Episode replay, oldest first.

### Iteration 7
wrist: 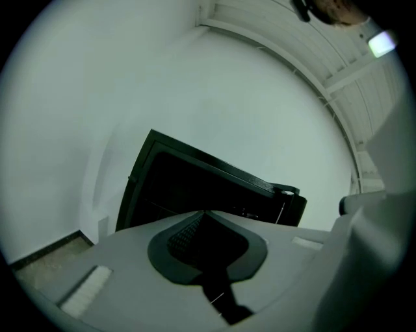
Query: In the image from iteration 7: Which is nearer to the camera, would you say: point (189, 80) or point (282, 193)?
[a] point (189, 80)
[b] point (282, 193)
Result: b
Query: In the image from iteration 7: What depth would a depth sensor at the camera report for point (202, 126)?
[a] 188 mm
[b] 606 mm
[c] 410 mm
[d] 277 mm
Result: b

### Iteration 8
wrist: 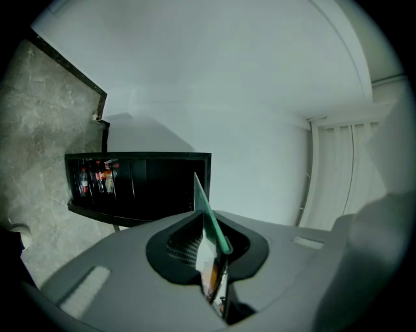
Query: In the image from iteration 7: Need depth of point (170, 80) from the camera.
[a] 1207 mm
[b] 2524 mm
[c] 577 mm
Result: c
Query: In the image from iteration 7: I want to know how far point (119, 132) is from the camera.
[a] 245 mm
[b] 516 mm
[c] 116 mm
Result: b
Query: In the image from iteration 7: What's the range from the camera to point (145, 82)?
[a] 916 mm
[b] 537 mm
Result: b
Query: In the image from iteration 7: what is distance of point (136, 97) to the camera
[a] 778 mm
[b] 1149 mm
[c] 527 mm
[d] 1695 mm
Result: c
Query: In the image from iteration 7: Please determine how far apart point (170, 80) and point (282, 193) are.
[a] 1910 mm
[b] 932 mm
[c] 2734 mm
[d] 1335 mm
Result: b
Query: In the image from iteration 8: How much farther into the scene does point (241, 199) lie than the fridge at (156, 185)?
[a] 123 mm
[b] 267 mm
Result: b
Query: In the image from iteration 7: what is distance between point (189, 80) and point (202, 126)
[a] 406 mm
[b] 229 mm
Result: a
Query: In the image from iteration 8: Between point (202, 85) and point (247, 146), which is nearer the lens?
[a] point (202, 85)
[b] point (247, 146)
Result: a
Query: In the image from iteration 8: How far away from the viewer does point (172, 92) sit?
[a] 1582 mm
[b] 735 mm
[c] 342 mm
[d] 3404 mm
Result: b
